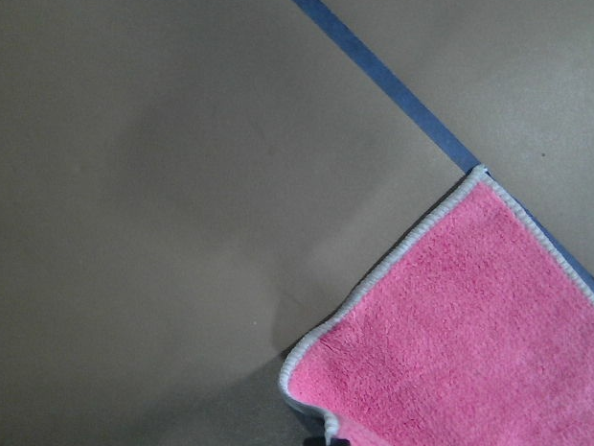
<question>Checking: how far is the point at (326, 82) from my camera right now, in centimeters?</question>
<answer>22.8 cm</answer>
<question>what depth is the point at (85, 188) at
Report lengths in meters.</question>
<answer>0.217 m</answer>
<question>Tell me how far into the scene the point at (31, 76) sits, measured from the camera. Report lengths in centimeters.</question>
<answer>21.2 cm</answer>
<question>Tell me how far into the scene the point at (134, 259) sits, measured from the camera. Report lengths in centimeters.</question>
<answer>22.1 cm</answer>
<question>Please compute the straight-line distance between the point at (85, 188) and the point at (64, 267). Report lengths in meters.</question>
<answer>0.040 m</answer>
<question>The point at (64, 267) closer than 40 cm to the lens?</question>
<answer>Yep</answer>
